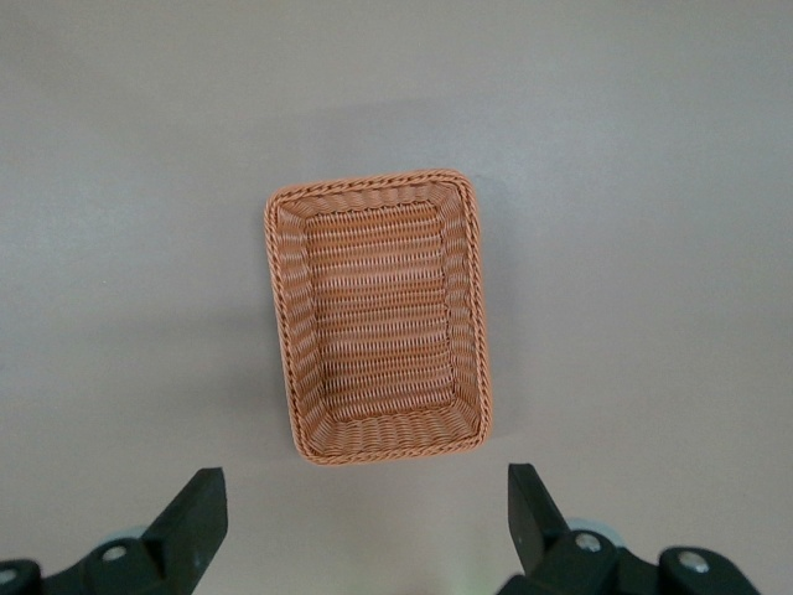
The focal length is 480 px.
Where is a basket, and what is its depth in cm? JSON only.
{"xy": [376, 269], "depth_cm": 61.4}
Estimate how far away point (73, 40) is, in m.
0.581
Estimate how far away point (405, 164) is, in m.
0.599
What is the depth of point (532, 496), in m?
0.126
